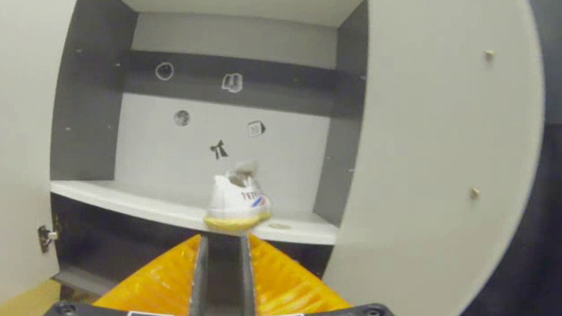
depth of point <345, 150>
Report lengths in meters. ~0.501 m.
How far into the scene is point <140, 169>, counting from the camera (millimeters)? ~631 mm.
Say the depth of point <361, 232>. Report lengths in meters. ~0.330 m.
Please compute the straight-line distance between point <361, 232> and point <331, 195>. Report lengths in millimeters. ~220 mm.
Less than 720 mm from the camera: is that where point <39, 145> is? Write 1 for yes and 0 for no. 1
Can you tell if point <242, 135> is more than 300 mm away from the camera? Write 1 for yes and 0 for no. 1
